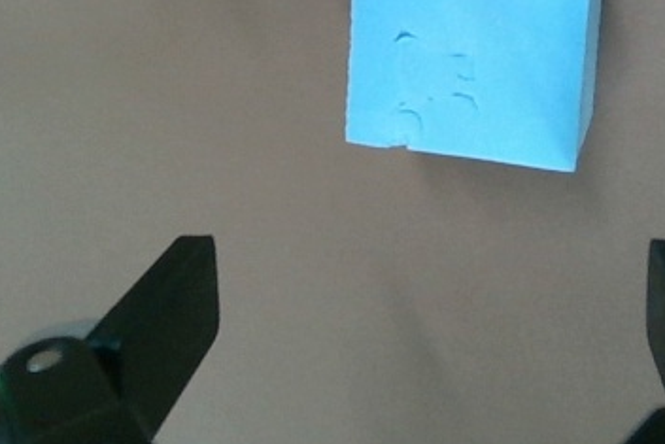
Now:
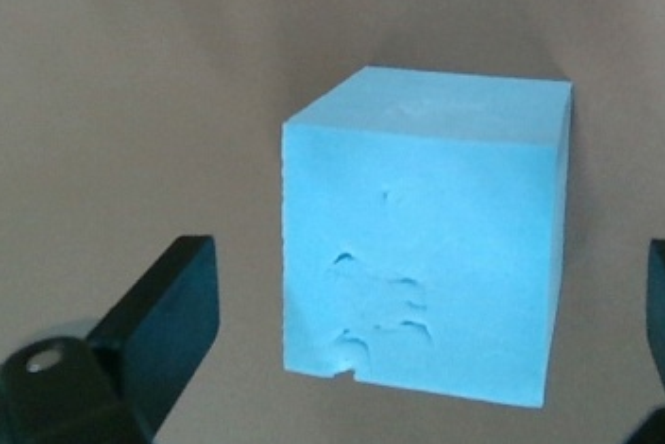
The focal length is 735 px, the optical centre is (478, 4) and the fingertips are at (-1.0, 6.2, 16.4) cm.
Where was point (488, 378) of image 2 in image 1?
[527, 145]
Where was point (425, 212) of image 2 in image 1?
out of view
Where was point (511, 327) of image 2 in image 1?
[549, 97]
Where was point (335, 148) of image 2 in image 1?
out of view
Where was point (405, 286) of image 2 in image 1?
[456, 60]
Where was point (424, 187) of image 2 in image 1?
out of view
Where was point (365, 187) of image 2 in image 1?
out of view
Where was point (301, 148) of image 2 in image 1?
out of view
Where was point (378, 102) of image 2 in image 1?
out of view
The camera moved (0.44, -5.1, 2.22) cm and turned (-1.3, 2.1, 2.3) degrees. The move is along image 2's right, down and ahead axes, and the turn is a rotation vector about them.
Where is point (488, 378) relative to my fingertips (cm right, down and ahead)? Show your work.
In image 1: (527, 145)
Lens distortion: small
Corrected for the turn = (527, 145) rotated by (1.3, -2.1, -2.3) degrees = (505, 126)
Parallax in y = 126 − 378 = -252 px
Pixels from centre = 126 − 4 = 122 px
Depth = (focal length × move down − pixels from centre × move ahead) ÷ parallax = (735 × (-5.1) − 122 × 2.22) ÷ (-252) = (-3748.5 − 270.84) ÷ (-252) = -4019.34 ÷ (-252) = 15.9 cm
Right of the camera = (x − centre x) × depth ÷ focal length = (488 − 478) × 15.9 ÷ 735 = 0.2 cm
Down from the camera = (y − centre y) × depth ÷ focal length = (378 − 4) × 15.9 ÷ 735 = 8.1 cm
From the fingertips = (right, down, depth) − fingertips = (0.2, 8.1, 15.9) − (-1.0, 6.2, 16.4) = (1.2, 1.9, -0.5) cm
Is that point where the fingertips would close? no
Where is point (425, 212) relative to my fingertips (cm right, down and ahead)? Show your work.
In image 1: out of view, so can't triangulate
Depth ≈ 15.5 cm
Right of the camera = (x − centre x) × depth ÷ focal length = (425 − 478) × 15.5 ÷ 735 = -1.1 cm
Down from the camera = (y − centre y) × depth ÷ focal length = (212 − 4) × 15.5 ÷ 735 = 4.4 cm
From the fingertips = (right, down, depth) − fingertips = (-1.1, 4.4, 15.5) − (-1.0, 6.2, 16.4) = (-0.1, -1.8, -0.9) cm
Is that point where the fingertips would close? no
